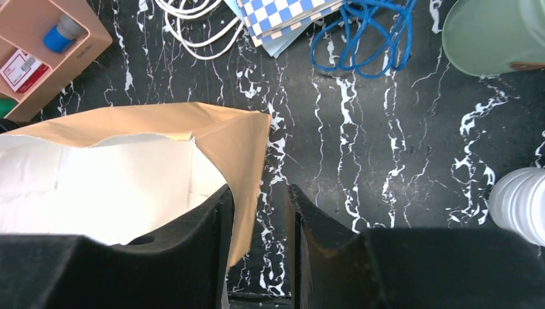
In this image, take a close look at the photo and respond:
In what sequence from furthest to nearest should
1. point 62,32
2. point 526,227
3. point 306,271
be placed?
point 62,32 > point 526,227 > point 306,271

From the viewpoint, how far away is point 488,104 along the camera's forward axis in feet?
1.126

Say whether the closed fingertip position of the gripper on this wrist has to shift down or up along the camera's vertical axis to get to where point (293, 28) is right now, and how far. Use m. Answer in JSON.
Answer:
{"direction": "up", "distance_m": 0.159}

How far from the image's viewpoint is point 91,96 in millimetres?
436

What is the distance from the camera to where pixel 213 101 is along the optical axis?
0.403 m

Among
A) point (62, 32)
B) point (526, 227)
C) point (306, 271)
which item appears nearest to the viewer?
point (306, 271)

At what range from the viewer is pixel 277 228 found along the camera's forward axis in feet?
1.382

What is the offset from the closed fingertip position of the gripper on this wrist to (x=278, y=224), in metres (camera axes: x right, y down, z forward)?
(0.016, 0.084, 0.271)

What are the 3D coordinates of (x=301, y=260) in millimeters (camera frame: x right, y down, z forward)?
(9, 32, 86)

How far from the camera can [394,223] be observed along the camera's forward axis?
39.0 cm

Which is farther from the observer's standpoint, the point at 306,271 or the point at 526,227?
the point at 526,227

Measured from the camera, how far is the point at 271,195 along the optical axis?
0.414m

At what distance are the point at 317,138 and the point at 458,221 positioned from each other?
0.725 feet

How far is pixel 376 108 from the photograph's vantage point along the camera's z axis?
367mm

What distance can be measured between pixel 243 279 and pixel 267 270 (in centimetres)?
4.6

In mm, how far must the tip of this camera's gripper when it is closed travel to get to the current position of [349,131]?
260

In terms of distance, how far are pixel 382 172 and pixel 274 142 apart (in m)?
0.155

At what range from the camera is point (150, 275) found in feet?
0.162

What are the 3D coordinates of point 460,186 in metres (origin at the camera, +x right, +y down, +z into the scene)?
(0.249, 0.038, 0.366)

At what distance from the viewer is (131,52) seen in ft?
1.349

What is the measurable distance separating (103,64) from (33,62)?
0.292ft

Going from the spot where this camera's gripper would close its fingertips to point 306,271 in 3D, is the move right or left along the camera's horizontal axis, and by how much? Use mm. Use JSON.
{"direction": "right", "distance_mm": 17}

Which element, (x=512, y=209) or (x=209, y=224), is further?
(x=512, y=209)

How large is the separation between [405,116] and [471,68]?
88 mm

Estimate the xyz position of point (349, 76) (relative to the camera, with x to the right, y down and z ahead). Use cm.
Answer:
(10.0, -10.7, 36.6)

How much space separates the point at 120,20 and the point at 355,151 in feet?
1.277

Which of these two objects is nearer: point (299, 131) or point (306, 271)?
point (306, 271)
